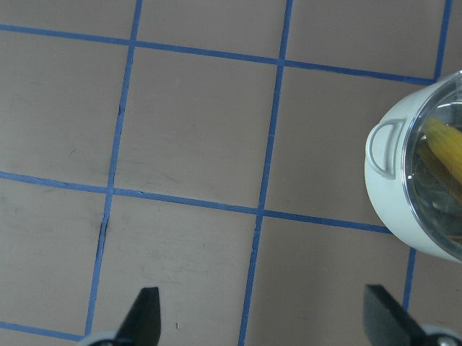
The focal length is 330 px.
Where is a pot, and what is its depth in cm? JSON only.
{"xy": [414, 187], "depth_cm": 38.9}
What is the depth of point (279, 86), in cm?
52.6
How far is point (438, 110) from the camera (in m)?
0.448
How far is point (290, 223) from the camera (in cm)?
51.9
